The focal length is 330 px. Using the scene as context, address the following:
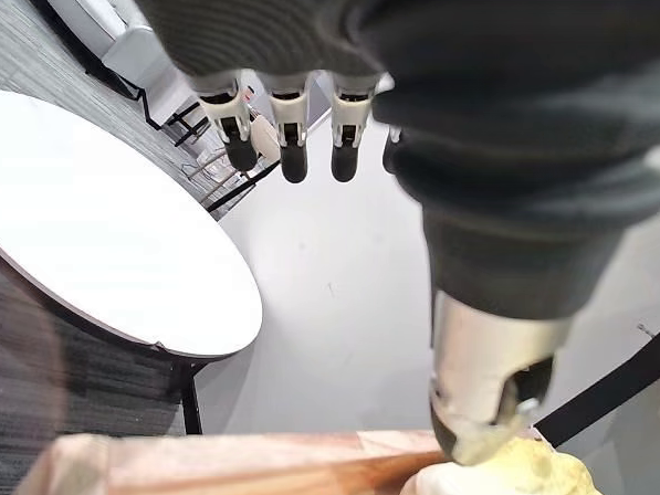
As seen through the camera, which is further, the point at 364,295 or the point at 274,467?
the point at 364,295

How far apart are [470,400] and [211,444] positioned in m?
0.103

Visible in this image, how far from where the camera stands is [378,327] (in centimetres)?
73.0

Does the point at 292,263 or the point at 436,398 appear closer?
the point at 436,398

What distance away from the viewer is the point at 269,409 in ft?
2.625

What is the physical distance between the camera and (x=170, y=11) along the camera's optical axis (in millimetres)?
74

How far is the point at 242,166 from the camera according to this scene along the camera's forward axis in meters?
0.193

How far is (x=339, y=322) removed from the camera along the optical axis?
2.586 ft

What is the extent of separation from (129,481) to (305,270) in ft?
2.646

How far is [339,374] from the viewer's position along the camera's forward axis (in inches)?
28.97

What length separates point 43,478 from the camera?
9.6cm

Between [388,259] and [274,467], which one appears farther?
[388,259]

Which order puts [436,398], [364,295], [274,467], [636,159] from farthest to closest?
1. [364,295]
2. [274,467]
3. [436,398]
4. [636,159]

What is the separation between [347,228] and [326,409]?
0.442m

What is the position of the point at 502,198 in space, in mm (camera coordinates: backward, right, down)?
(-62, 32, -9)

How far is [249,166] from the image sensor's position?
0.195 m

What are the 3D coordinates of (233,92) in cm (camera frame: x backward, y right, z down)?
(-12.9, -3.7, -5.9)

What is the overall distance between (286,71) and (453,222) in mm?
57

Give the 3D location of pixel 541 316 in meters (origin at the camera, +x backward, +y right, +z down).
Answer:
(-0.073, 0.046, 0.015)

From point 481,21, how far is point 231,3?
0.050 meters

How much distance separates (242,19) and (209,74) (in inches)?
1.00

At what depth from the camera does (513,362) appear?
8.1cm

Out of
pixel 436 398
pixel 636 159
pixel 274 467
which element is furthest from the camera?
pixel 274 467
